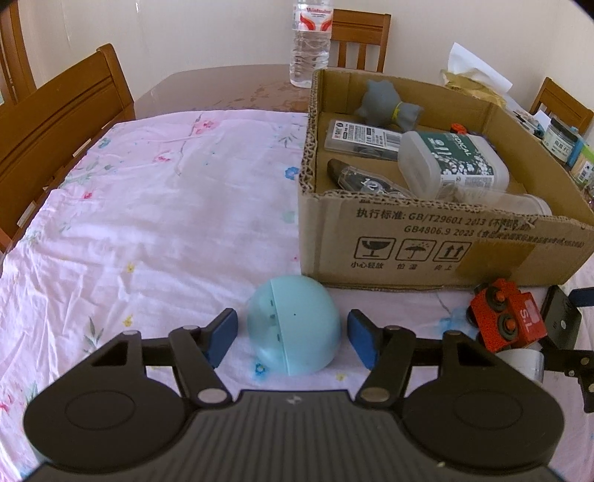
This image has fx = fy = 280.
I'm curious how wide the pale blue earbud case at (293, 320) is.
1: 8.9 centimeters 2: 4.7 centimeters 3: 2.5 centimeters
2
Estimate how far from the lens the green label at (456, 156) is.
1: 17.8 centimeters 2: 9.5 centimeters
1
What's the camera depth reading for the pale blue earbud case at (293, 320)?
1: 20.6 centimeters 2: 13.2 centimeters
2
